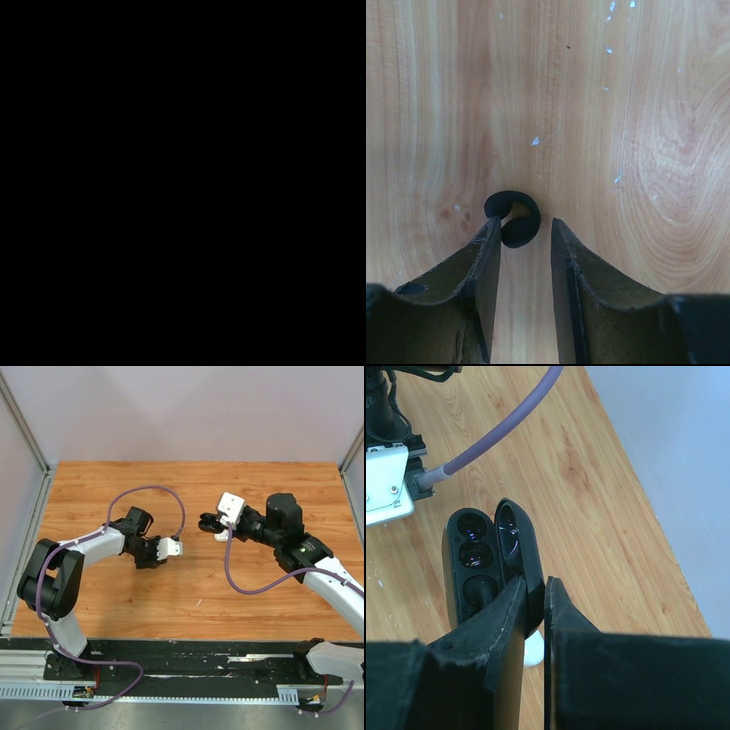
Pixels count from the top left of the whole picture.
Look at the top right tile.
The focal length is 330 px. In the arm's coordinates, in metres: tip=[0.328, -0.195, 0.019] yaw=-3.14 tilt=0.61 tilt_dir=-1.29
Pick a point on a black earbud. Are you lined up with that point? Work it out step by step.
Black earbud: at (521, 234)
Spot straight below the gripper: (527, 221)
Error right in the picture: about -0.003 m
Error up in the picture: about -0.006 m
Picture right, in the arm's axes = (cos(yaw), sin(yaw)) = (cos(-3.14), sin(-3.14)) = (-1.000, -0.002)
Picture up, in the arm's axes = (-sin(yaw), cos(yaw)) = (0.002, -1.000)
Move = error right * picture right + error up * picture up = -0.003 * (-1.000, -0.002) + (-0.006) * (0.002, -1.000) = (0.003, 0.006) m
New position = tip + move = (0.328, -0.195) + (0.003, 0.006) = (0.331, -0.189) m
Distance to move = sqrt(0.003^2 + 0.006^2) = 0.007 m
Lined up (within 0.02 m)? 0.007 < 0.02, so yes
